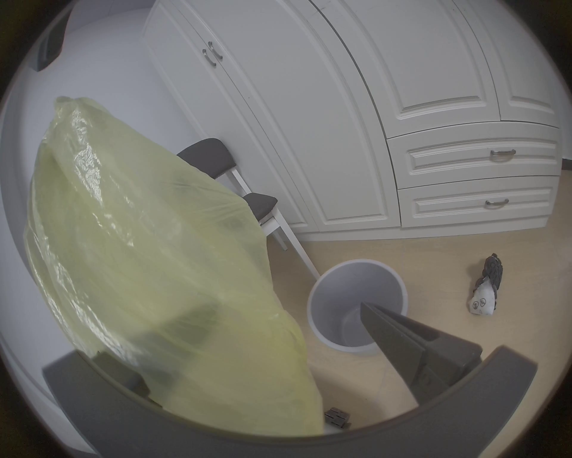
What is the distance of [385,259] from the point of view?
0.583m

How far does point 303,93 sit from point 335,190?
376 mm

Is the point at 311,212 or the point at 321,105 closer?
the point at 321,105

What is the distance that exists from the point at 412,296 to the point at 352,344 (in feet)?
0.862

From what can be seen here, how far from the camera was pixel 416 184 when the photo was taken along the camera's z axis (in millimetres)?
415

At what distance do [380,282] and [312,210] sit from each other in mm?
465

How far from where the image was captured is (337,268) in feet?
1.313

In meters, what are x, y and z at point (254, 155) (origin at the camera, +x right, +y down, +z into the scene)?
(-0.143, -0.341, 0.656)

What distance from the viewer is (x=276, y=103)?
1.465 feet

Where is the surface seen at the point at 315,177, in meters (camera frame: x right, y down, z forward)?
(0.122, -0.213, 0.604)

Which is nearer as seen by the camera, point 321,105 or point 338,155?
point 321,105

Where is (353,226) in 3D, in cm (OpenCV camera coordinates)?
(31.9, -1.4, 69.1)

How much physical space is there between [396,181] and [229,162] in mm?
723

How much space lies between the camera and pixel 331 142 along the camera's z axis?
47.3cm

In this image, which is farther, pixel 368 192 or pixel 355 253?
pixel 355 253

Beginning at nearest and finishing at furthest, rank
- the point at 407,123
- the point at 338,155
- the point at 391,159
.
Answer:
the point at 407,123
the point at 391,159
the point at 338,155

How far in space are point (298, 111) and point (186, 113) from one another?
659 millimetres

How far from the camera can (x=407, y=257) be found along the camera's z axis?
524 millimetres

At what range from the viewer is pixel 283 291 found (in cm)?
74.1

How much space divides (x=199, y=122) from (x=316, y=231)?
2.834 ft

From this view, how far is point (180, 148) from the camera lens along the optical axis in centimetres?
69.9

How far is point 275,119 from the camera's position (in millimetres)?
496

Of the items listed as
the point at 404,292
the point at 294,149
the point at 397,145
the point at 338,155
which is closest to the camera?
the point at 404,292
